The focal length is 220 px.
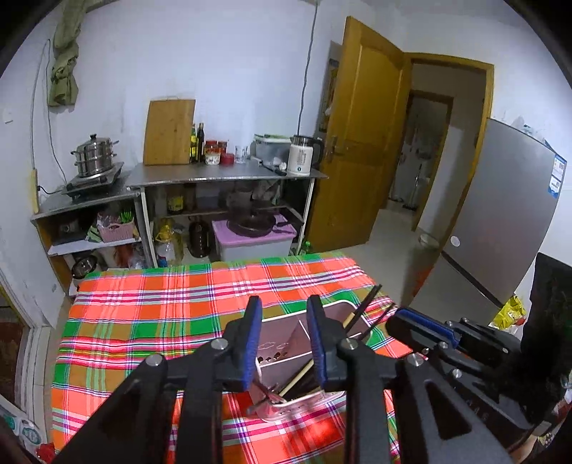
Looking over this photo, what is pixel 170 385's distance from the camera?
0.203 ft

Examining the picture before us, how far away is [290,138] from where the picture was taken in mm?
1242

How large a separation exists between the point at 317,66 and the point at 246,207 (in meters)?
1.267

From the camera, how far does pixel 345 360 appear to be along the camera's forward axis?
0.243 ft

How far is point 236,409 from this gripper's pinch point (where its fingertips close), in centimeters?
24.3

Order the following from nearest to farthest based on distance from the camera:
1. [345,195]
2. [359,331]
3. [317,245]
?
[359,331], [345,195], [317,245]

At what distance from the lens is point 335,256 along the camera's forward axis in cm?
63.7

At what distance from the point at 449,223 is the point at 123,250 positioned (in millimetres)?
3395

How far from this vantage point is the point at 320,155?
4.234 ft

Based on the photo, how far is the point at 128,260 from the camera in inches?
47.43

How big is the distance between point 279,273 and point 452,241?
956mm

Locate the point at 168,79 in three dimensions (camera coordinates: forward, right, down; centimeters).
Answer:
(95.2, -72.5, -105.0)

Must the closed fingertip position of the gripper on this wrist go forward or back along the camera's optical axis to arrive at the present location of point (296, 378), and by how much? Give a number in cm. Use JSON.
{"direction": "forward", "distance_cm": 10.4}

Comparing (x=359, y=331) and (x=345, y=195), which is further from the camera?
(x=345, y=195)

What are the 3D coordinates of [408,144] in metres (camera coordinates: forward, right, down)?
(2.885, 2.048, -1.647)

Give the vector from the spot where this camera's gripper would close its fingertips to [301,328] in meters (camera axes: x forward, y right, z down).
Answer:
(0.132, 0.024, 0.070)

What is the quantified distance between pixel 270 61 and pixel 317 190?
41.09 inches

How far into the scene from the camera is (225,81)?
112.6cm

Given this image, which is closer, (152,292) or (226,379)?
(226,379)

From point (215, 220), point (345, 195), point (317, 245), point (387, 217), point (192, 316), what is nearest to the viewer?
point (192, 316)

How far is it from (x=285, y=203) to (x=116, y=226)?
120.9cm

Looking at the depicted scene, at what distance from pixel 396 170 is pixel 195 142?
10.118 ft

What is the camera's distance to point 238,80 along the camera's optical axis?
45.54 inches

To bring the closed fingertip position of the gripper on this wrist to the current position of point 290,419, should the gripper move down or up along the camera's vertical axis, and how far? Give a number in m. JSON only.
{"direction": "down", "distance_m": 0.219}

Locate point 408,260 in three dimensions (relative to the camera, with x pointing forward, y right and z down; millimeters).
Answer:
(2033, 1310, 154)

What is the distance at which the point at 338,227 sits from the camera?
5.995 feet
